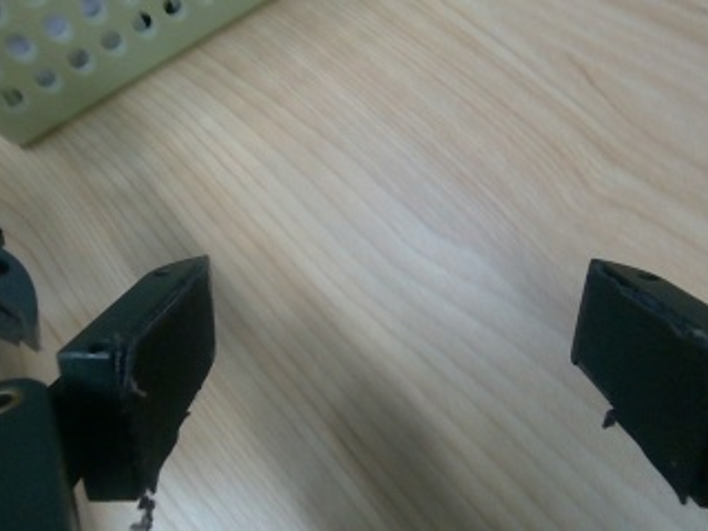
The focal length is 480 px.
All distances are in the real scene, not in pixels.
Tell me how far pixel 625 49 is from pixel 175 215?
0.192 m

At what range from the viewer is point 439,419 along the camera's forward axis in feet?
0.457

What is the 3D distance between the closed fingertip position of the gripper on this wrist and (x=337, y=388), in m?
0.047

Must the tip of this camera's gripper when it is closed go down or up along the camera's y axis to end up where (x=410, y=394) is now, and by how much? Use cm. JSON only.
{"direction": "down", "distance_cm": 3.2}

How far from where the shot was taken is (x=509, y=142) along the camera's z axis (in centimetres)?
18.1

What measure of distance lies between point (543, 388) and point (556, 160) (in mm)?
84

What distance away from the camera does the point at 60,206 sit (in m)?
0.187

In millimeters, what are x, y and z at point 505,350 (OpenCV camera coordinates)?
(46, 26, 146)

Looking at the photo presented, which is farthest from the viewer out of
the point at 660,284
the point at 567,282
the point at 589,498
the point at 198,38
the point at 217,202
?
the point at 198,38

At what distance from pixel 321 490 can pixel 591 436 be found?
7.6cm

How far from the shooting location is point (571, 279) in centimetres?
15.4

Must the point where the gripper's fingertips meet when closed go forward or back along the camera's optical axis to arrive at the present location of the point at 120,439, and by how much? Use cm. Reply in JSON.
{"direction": "back", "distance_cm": 5.7}

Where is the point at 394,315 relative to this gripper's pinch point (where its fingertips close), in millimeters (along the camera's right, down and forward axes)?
(6, 10, 42)

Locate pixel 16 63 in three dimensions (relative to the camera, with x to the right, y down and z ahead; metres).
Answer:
(-0.127, -0.076, 0.178)

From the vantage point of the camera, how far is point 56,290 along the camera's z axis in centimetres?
17.0

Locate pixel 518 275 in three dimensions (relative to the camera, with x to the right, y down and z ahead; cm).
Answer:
(5.3, 0.3, 15.7)

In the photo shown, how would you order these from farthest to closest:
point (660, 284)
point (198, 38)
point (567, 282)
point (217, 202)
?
point (198, 38) > point (217, 202) > point (567, 282) > point (660, 284)

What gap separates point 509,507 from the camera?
0.418 ft

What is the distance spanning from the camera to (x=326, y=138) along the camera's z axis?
191 millimetres

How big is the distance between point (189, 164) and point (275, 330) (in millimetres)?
81

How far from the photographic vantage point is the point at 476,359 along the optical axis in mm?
146

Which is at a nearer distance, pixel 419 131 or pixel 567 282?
pixel 567 282

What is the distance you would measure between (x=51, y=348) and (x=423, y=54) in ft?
0.603

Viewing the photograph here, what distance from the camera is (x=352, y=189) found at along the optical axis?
0.178m

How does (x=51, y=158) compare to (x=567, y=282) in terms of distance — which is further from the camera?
(x=51, y=158)

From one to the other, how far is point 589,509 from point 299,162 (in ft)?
0.478

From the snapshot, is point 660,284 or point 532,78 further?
point 532,78
